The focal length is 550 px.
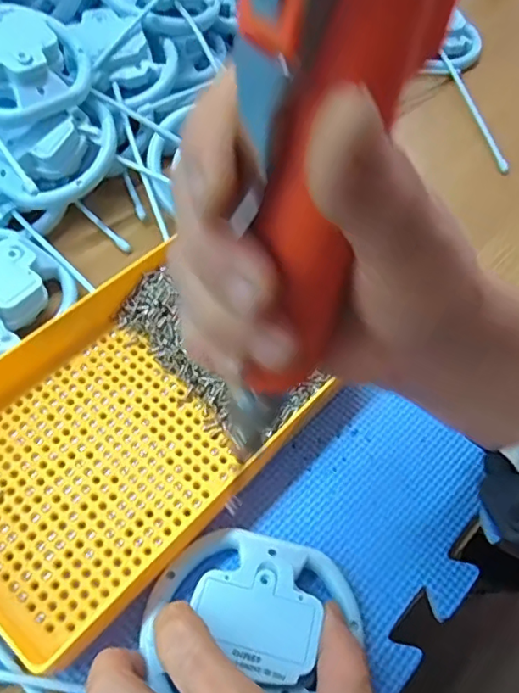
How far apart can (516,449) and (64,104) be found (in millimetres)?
361

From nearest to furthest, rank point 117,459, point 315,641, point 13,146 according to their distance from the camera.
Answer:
point 315,641, point 117,459, point 13,146

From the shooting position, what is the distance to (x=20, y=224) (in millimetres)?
416

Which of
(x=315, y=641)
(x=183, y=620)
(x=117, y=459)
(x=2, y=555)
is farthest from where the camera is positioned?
(x=117, y=459)

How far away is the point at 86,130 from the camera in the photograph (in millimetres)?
406

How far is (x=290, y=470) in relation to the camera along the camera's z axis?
318mm

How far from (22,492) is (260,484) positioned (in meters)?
0.130

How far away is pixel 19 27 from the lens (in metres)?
0.386

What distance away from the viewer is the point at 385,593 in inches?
11.05

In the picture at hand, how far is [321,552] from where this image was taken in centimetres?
28.3

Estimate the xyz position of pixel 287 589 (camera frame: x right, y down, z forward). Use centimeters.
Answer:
(1.3, 11.5, 25.3)

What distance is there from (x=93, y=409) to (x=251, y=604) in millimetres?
146

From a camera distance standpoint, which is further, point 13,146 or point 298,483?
point 13,146

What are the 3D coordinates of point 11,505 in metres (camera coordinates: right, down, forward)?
(-0.132, 0.085, 0.289)

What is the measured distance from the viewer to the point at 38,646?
250 millimetres

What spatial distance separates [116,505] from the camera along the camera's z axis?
0.291m

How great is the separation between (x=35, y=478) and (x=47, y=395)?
53 millimetres

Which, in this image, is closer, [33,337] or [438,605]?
[438,605]

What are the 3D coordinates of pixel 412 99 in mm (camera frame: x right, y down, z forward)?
(157, -251, 586)

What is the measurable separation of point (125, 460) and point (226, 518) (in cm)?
6.6

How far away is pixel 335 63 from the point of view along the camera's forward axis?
0.402ft

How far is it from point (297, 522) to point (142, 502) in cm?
8.5

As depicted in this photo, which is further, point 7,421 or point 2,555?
point 7,421
